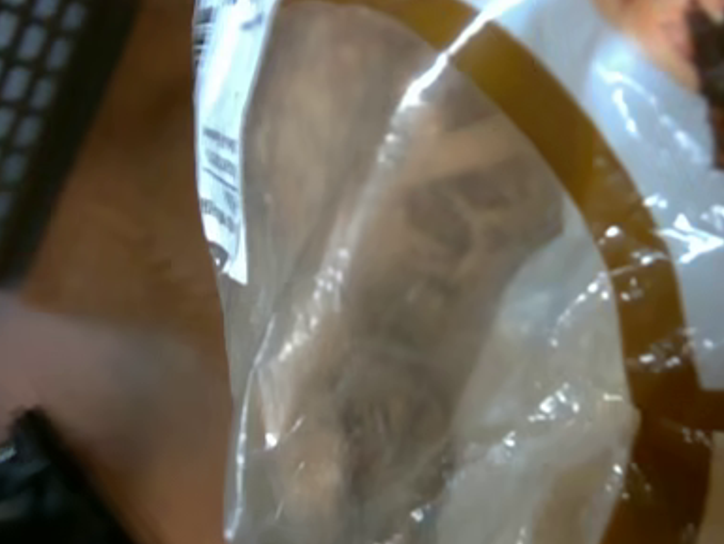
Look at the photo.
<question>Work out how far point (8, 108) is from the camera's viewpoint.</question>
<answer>approximately 20.9 inches</answer>
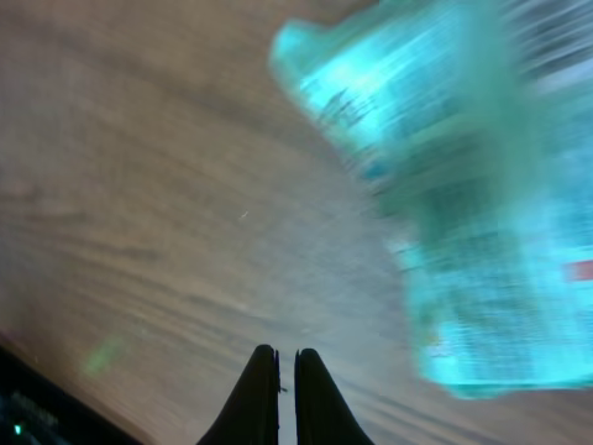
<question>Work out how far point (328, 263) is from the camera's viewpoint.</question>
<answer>approximately 6.3 inches</answer>
